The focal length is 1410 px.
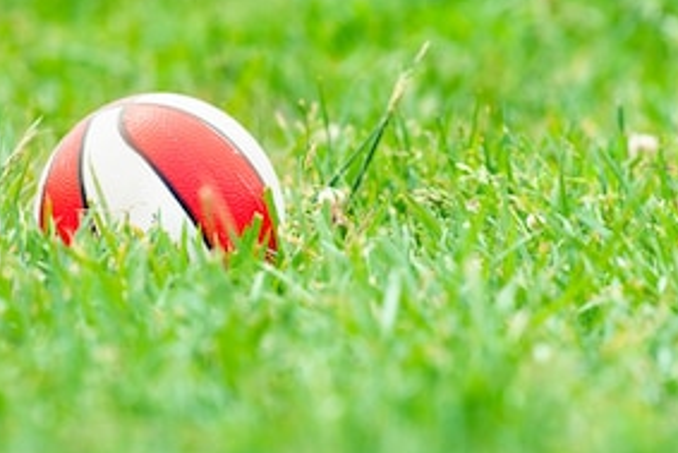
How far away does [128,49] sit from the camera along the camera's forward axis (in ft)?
12.7

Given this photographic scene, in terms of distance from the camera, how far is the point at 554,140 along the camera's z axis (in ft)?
9.67

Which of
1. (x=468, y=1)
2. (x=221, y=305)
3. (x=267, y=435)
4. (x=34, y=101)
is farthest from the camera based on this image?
(x=468, y=1)

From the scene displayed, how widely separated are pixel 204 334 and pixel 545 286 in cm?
55

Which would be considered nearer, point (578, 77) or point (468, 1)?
point (578, 77)

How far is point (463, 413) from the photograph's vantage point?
1.83 m

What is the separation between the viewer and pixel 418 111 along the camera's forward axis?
332cm

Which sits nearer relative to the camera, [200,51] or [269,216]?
[269,216]

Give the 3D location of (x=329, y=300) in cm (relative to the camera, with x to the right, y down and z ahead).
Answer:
(-1, 11, 215)

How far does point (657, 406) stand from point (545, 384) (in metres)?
0.15

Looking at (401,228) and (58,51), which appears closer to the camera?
(401,228)

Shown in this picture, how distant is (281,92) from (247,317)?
4.78 feet

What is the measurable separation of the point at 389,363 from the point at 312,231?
606 millimetres

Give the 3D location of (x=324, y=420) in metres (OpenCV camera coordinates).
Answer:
(-0.02, 0.24, 1.79)

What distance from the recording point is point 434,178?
2.74 m

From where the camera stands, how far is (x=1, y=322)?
214 cm

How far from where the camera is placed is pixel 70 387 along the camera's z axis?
1935 mm

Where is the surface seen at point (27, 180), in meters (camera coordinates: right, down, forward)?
(-0.63, -0.09, 2.88)

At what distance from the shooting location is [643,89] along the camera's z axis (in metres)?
3.43

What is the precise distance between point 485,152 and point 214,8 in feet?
5.32

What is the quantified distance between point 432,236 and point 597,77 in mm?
1208

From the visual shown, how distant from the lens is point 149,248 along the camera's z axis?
233cm

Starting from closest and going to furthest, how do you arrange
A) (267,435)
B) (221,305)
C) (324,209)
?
(267,435)
(221,305)
(324,209)
